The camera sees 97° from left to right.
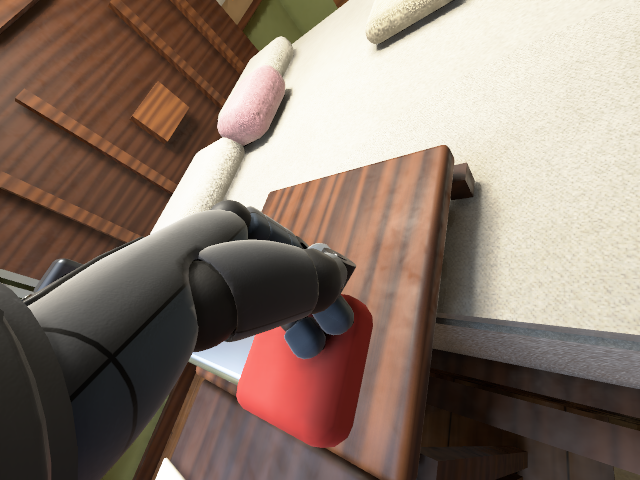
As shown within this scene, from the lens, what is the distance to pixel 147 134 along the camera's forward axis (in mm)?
1403

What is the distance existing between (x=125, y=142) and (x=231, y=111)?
1.924ft

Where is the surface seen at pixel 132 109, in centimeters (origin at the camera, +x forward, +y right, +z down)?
(136.1, -90.3, -62.8)

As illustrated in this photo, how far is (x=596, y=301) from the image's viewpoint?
0.328 meters

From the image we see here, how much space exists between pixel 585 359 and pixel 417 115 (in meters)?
0.564

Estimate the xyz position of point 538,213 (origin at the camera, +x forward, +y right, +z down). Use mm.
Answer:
(411, 318, -39)

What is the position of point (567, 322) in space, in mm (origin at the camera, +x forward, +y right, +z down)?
(335, 293, 98)

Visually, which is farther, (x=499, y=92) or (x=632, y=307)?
(x=499, y=92)

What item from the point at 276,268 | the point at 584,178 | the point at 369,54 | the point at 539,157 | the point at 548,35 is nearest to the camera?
the point at 276,268

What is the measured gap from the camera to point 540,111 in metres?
0.485

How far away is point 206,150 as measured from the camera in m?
1.290

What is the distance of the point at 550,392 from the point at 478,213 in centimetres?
38.6

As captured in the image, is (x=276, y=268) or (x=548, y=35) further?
(x=548, y=35)

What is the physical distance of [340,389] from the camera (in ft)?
0.443

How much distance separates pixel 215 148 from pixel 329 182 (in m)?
0.848

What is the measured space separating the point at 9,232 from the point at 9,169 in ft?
0.770

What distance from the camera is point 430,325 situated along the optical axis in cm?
33.6

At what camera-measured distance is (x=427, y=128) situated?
637 millimetres

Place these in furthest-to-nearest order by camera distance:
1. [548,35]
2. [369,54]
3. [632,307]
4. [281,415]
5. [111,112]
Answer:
[111,112], [369,54], [548,35], [632,307], [281,415]

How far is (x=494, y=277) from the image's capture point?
16.03 inches

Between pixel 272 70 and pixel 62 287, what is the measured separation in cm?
138.7

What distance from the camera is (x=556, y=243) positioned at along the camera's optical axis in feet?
1.245

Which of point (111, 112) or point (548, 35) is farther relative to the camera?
point (111, 112)
